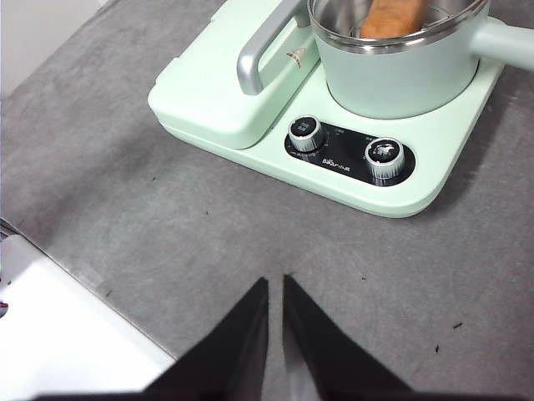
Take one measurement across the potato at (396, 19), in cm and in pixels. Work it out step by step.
Actual size ≈ 4.8 cm
Edges: (365, 19), (422, 19)
Apparent size = 422 − 365 = 57 px
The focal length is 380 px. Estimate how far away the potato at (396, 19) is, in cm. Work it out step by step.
Distance from the camera = focal length × actual size / apparent size = 380 × 4.8 / 57 = 32.0 cm
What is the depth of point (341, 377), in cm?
7.0
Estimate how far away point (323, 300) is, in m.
0.355
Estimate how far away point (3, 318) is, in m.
0.457
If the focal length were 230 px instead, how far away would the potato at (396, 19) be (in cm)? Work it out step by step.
Distance from the camera = focal length × actual size / apparent size = 230 × 4.8 / 57 = 19.4 cm
